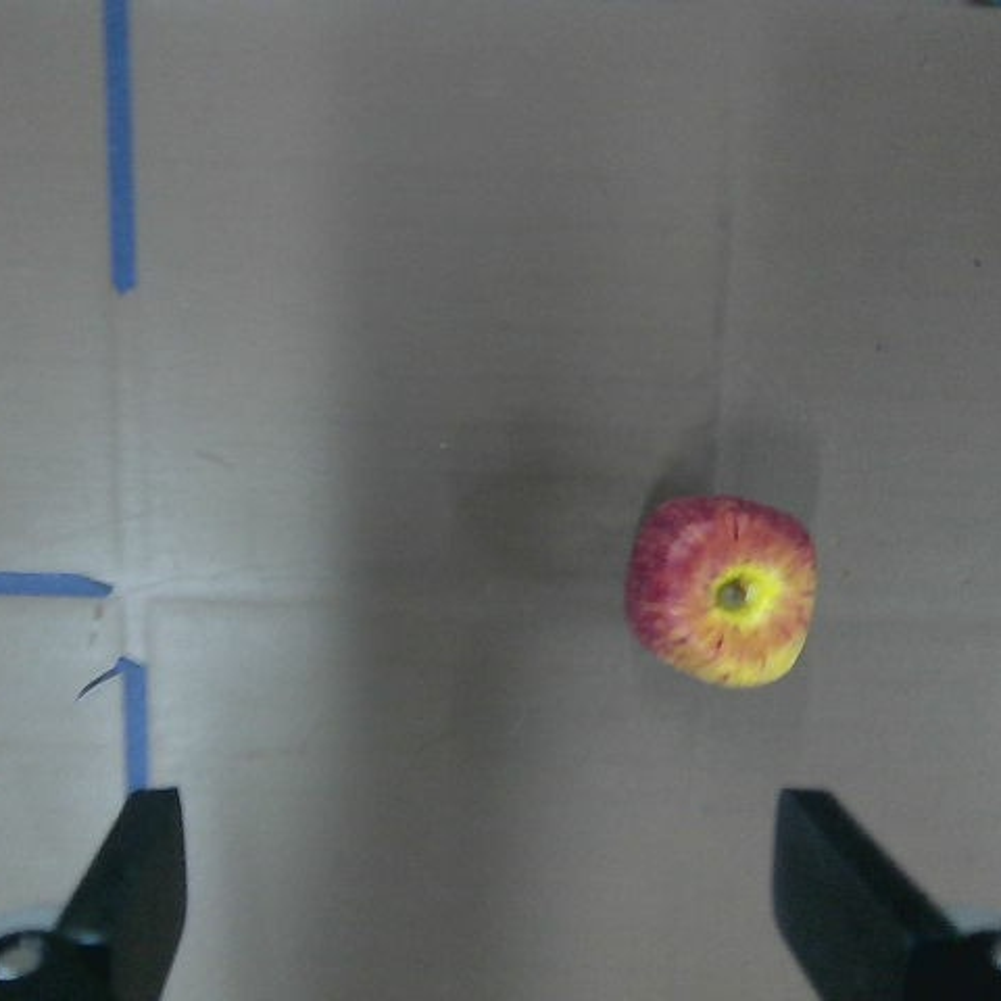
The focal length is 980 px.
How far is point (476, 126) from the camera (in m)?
0.375
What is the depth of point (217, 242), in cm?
38.3
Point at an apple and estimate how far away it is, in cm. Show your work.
Position in the image: (722, 568)
Edges: (631, 567), (813, 612)
Size in pixels = √((813 - 631)² + (612 - 567)²) = 187 px
True size ≈ 6.4 cm
Distance from the camera = focal length × true size / size in pixels = 980 × 6.4 / 187 = 33.5 cm
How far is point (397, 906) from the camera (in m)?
0.428
